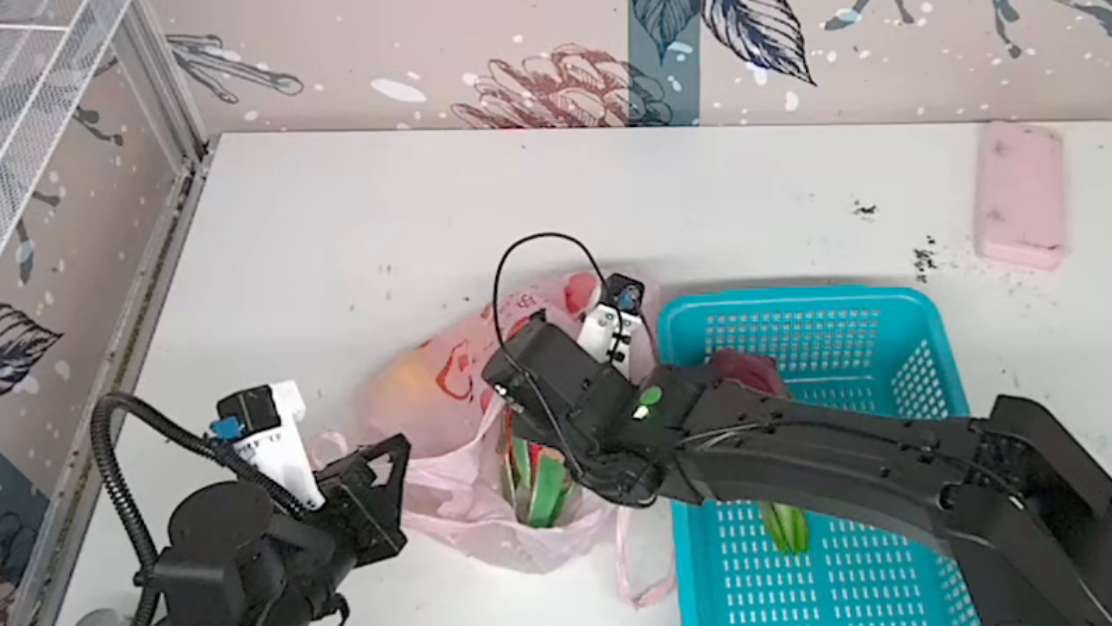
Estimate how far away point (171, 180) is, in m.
1.284
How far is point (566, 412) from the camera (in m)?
0.678
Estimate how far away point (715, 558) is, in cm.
89.8
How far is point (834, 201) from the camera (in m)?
1.190
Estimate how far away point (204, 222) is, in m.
1.180
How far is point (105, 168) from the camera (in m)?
1.141
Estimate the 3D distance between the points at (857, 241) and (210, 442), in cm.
73.9
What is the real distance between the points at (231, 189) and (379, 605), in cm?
56.5
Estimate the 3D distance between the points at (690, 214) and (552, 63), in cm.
25.2
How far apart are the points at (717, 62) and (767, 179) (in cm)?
15.5
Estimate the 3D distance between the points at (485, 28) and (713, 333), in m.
0.442
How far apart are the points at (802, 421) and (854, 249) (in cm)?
57.9
